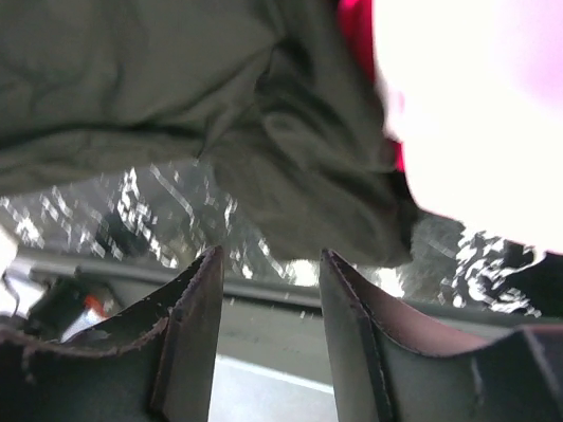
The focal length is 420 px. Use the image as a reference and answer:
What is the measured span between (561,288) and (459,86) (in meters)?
0.183

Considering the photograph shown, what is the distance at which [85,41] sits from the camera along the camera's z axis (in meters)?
0.308

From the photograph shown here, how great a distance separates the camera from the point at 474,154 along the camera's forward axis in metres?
0.171

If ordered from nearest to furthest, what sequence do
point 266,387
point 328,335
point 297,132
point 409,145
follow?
point 328,335 < point 409,145 < point 297,132 < point 266,387

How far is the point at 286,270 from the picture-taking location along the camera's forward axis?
376mm

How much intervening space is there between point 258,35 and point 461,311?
9.61 inches

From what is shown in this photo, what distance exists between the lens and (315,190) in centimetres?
27.1

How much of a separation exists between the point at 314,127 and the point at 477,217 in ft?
0.308

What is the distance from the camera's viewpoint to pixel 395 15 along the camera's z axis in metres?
0.148

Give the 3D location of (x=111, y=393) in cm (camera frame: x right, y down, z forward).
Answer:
(-2.2, 2.3, 5.3)

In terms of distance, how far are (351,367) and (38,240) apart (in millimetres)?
616

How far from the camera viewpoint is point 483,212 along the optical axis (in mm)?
192

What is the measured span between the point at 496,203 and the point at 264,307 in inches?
11.41

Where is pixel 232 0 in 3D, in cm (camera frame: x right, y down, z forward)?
(-2.9, -12.3, 23.7)

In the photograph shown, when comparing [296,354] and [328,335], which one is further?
[296,354]

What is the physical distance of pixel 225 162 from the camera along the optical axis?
0.971 feet

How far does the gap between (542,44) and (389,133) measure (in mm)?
78

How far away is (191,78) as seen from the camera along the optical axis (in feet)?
0.939

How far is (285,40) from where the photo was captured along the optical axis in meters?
0.239

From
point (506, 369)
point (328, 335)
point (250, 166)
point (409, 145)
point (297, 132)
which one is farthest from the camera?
point (250, 166)

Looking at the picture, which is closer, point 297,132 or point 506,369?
point 506,369

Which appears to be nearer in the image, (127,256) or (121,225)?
(121,225)

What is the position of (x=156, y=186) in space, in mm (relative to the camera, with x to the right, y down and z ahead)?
(-117, -23, 383)
